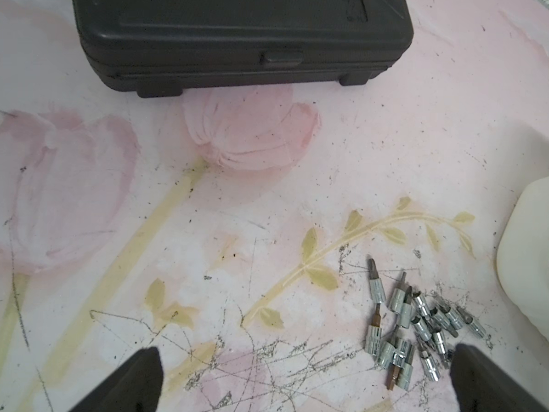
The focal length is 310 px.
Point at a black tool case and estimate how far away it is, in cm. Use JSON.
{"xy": [206, 2], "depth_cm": 18.4}
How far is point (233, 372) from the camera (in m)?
0.21
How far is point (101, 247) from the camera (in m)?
0.20
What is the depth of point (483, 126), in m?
0.35
